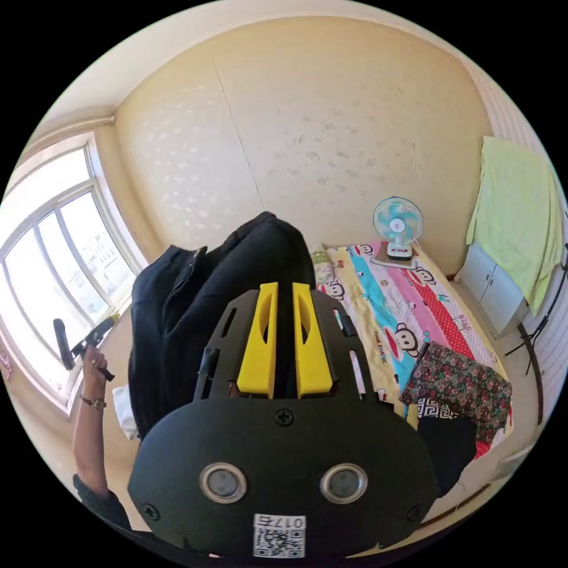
[request] Judging by depth only, is the spot at (177, 210) nearer to the viewer than the small fan? Answer none if you can't see it.
[reply] No
[request] Let me know the depth of the spot at (302, 194). No need to be exact. Spell it out.
[reply] One hundred forty-six centimetres
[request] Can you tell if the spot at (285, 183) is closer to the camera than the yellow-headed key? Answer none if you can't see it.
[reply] none
[request] Can you measure the spot at (409, 351) to the colourful cartoon sheet at (385, 308)? No need to be exact. Spell it out. Answer none if you can't see it.
[reply] Thirty-five centimetres
